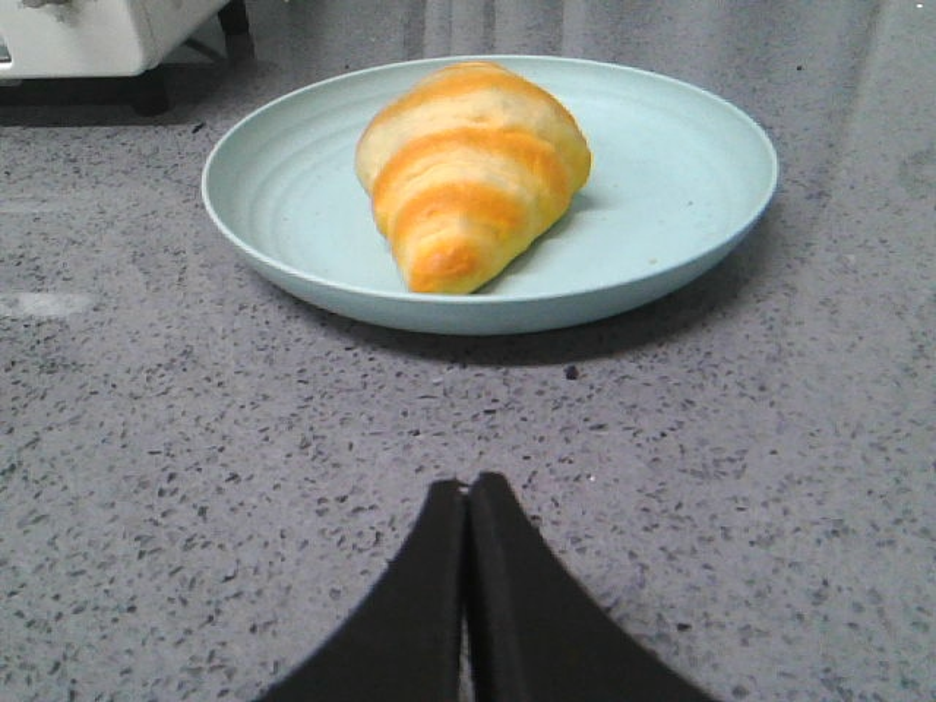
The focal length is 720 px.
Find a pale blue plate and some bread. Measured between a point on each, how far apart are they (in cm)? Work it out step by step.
Pale blue plate: pixel (673, 176), depth ≈ 28.9 cm
Bread: pixel (468, 167), depth ≈ 22.9 cm
Difference across the image ≈ 8.3 cm
Depth difference = 28.9 - 22.9 = 6.0 cm
Distance = √(difference across the image² + depth difference²) = √(8.3² + 6.0²) = 10.2 cm
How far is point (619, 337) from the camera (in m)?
0.216
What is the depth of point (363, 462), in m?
0.179
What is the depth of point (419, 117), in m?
0.243
